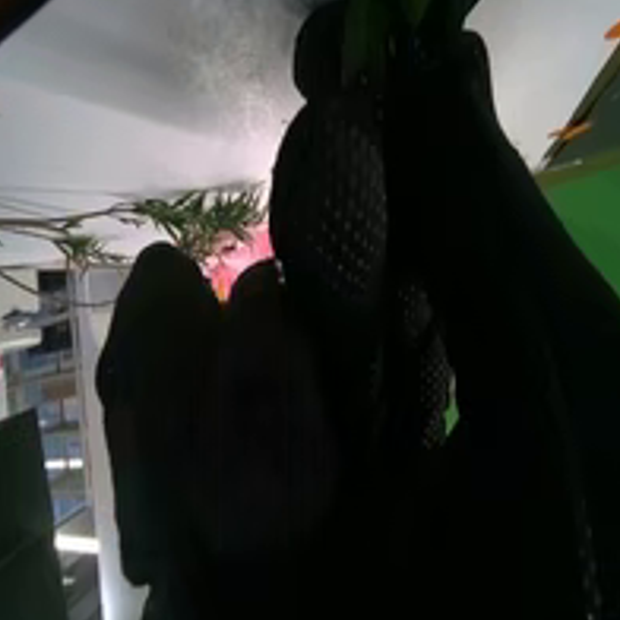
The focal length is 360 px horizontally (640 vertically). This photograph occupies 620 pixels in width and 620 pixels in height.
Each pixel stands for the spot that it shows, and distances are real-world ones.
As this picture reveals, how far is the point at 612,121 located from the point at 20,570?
1035 millimetres

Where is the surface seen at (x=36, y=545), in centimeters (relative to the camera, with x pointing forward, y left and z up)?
(79.9, 59.4, -28.8)

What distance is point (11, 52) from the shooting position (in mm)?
70

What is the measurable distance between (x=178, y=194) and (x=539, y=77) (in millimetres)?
157

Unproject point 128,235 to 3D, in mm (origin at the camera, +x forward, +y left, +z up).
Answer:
(206, 103, 24)

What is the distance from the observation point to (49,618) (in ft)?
2.64

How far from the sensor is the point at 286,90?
0.11 metres

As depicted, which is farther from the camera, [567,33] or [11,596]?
[11,596]

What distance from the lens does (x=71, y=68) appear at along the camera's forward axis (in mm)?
78

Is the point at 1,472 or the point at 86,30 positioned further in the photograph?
the point at 1,472

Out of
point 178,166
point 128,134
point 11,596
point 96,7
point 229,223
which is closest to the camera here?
point 96,7

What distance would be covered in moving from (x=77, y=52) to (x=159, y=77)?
1.8 cm

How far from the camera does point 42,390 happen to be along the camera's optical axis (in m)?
3.80

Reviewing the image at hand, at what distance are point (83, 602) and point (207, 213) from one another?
4410 mm

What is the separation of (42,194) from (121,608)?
376.3 centimetres

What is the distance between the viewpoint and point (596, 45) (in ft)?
0.41

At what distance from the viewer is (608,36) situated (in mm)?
119

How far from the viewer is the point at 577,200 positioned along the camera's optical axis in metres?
0.44

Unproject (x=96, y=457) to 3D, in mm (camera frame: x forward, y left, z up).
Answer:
(3263, 1908, -739)

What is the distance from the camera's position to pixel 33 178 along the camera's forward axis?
12.2 centimetres

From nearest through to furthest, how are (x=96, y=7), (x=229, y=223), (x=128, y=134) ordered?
(x=96, y=7) → (x=128, y=134) → (x=229, y=223)

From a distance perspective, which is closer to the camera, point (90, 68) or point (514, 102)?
point (90, 68)

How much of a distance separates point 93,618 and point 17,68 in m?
4.42
